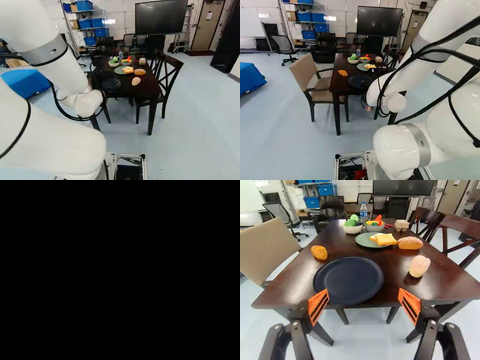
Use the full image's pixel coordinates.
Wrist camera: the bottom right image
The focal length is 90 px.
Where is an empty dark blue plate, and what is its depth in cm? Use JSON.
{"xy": [349, 280], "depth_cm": 32.0}
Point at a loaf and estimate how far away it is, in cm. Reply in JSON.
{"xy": [410, 243], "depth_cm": 48.9}
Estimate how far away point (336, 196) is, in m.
2.442
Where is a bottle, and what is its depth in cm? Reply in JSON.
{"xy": [363, 211], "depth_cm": 74.6}
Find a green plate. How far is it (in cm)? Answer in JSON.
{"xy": [364, 240], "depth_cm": 60.8}
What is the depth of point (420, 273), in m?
0.332
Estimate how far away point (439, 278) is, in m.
0.339
